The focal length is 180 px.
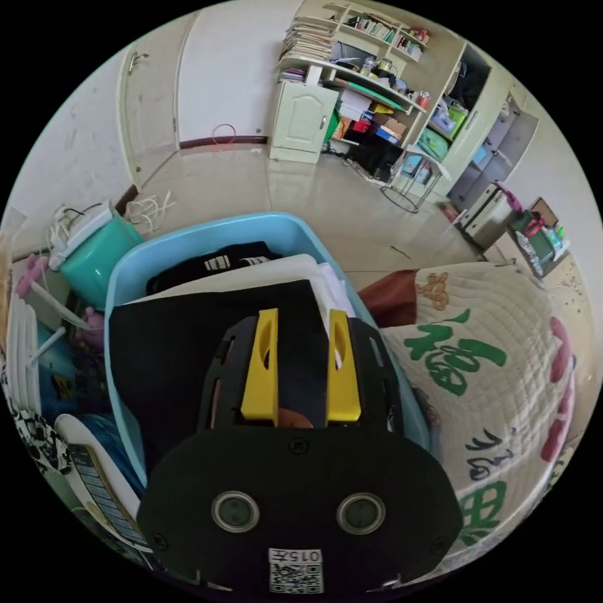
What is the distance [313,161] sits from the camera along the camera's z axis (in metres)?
1.92

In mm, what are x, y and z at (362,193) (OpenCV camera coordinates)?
(741, -1425, 1875)

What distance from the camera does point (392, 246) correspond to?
1.50 m

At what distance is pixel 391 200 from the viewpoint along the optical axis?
201.6cm

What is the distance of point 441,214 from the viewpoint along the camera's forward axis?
2.35 meters

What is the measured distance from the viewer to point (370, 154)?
191.7cm

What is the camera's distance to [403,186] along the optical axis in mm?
2321

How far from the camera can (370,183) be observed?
2.11 metres

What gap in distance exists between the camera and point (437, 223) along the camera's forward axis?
2.08m

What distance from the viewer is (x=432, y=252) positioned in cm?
163.6
